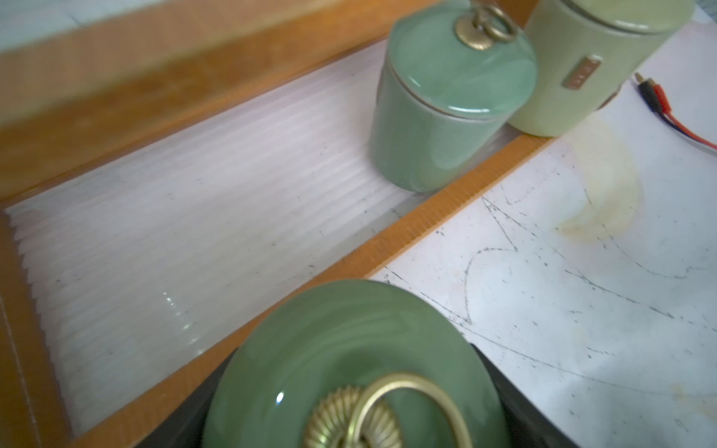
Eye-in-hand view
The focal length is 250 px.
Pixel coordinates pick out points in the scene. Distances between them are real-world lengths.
Prompt: How far would I have to move to get from the spot at pixel (367, 162) to the spot at pixel (648, 183) in a straight line?
Response: The real-world distance between the spot at pixel (367, 162) and the spot at pixel (648, 183) is approximately 276 millimetres.

Prompt: What's the camera's distance to the spot at pixel (367, 162)?
Response: The spot at pixel (367, 162) is at a depth of 215 millimetres.

Prompt: Next, the distance between the spot at pixel (404, 39) and the spot at pixel (247, 150).
Response: Measured in 3D, the distance from the spot at pixel (404, 39) to the spot at pixel (247, 150) is 143 millimetres.

Prompt: Does the spot at pixel (247, 150) appear deeper in the image than the spot at pixel (602, 176)?
Response: No.

